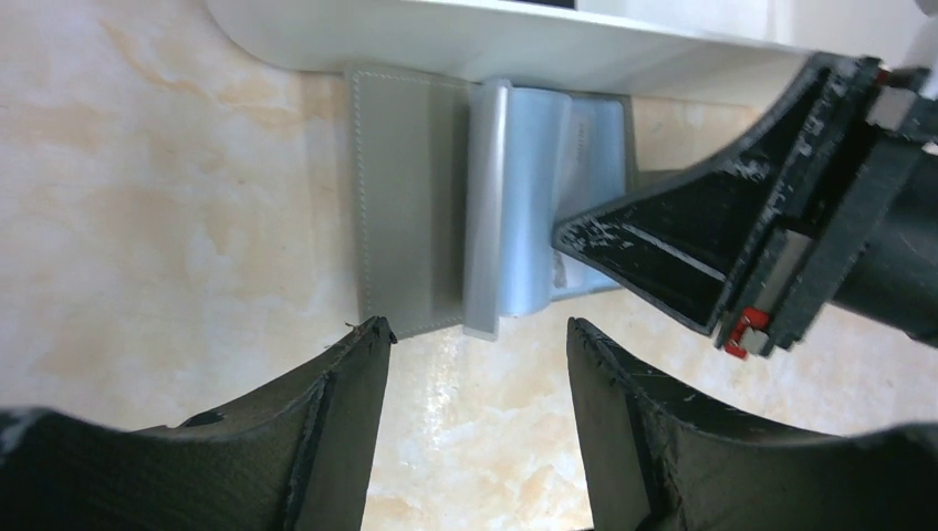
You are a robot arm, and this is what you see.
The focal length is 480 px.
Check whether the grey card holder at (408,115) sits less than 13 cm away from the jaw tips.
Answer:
yes
